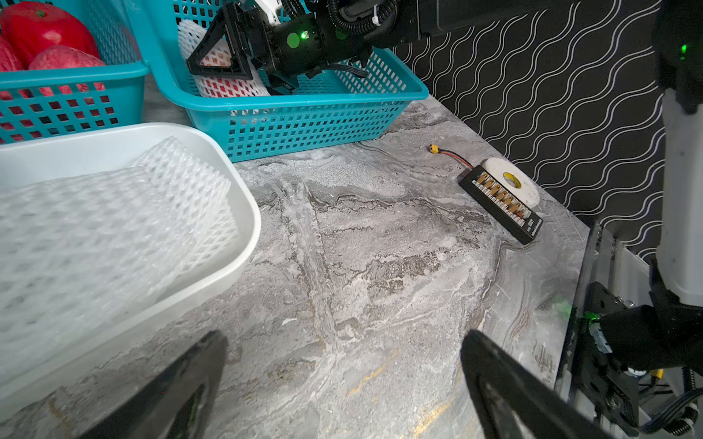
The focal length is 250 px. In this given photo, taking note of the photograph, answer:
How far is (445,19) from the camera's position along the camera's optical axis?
9.53 inches

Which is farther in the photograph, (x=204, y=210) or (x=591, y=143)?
(x=591, y=143)

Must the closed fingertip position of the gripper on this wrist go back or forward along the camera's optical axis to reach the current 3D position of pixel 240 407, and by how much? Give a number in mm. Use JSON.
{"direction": "forward", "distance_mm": 93}

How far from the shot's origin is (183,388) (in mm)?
73

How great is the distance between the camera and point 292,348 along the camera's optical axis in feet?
0.726

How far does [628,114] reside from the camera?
0.444m

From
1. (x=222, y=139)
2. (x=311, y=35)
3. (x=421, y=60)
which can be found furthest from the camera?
(x=421, y=60)

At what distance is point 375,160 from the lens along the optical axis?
41.3 centimetres

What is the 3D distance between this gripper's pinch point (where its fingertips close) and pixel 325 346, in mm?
154

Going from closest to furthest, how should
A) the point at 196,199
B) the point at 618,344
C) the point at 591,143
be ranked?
the point at 196,199 → the point at 618,344 → the point at 591,143

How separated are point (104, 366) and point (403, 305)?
0.853 ft

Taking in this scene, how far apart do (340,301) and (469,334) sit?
0.585ft

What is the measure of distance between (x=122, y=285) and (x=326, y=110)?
0.795ft

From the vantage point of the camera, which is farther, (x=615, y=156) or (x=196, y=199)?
(x=615, y=156)

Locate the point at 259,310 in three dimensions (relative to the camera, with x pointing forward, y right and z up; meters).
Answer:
(0.230, -0.081, -0.090)

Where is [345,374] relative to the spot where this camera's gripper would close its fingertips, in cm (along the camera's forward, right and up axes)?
(12.7, -0.1, -9.2)

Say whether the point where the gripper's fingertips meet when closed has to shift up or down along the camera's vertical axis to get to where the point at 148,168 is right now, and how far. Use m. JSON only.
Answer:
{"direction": "up", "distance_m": 0.079}

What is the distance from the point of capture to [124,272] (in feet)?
0.543

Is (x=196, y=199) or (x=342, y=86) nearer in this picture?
(x=196, y=199)

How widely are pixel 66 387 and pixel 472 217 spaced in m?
0.480

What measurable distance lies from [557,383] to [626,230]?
420 mm

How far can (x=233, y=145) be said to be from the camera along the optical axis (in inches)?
10.94

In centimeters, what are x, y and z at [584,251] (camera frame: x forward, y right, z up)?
(46.3, 45.1, -7.8)

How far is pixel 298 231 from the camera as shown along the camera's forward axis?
0.291 meters

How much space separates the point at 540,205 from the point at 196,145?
60.9cm

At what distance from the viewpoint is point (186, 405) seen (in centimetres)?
8.0

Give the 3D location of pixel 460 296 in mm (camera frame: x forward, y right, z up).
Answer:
(311, 144, -106)
